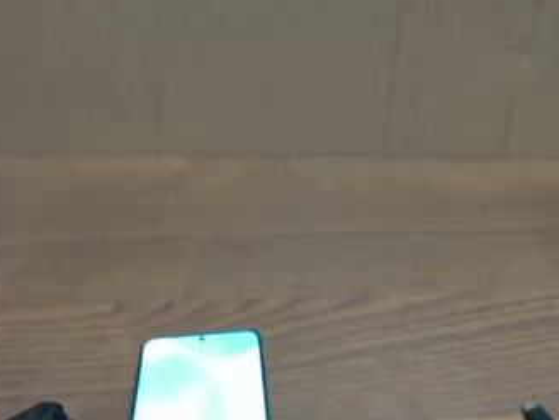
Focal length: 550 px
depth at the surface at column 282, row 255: 46.0 cm
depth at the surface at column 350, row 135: 62.8 cm
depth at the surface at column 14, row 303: 40.9 cm
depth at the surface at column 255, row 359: 34.4 cm
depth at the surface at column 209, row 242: 47.8 cm
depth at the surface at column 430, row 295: 41.3 cm
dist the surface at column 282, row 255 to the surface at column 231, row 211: 8.8 cm
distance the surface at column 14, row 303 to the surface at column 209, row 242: 15.1 cm
